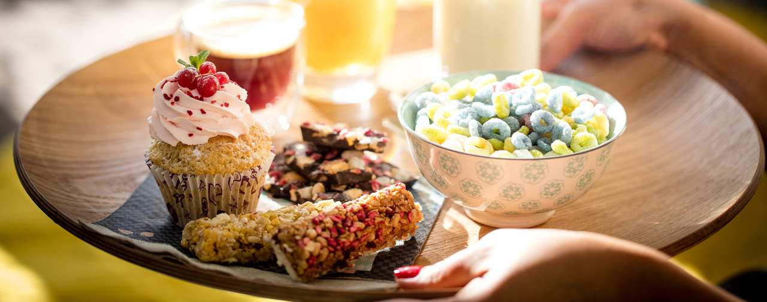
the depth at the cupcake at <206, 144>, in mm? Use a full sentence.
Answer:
Looking through the camera, the cupcake at <206, 144> is about 525mm away.
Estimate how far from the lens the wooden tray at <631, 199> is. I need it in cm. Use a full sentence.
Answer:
Seen from the camera, the wooden tray at <631, 199> lies at a depth of 55.6cm.
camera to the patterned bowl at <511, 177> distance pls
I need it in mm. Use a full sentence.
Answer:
From where the picture was taken, the patterned bowl at <511, 177> is about 485mm away.
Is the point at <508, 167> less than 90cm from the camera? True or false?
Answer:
true
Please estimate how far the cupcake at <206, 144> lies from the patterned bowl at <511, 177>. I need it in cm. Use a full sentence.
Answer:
The direct distance between the cupcake at <206, 144> and the patterned bowl at <511, 177> works out to 17.8cm.
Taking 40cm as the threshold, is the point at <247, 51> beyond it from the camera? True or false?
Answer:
true
